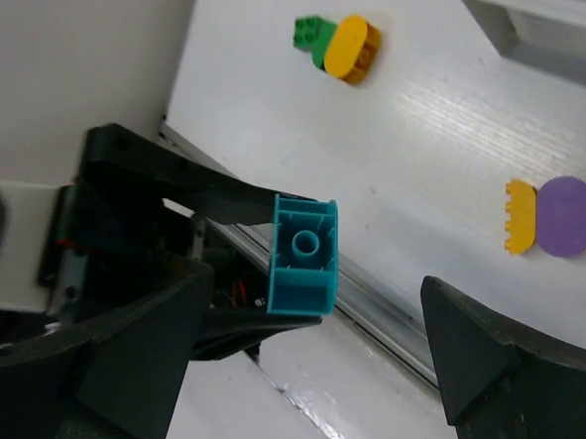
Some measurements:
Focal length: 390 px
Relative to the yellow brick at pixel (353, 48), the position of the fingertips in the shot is lower.
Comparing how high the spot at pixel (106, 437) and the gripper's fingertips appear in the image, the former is lower.
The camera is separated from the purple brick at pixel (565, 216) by 29.7 centimetres.
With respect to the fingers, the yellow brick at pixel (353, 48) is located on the right.
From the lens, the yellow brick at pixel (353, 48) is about 39.1 centimetres away.
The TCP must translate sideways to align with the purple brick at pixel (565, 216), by 19.0 centimetres to the right.
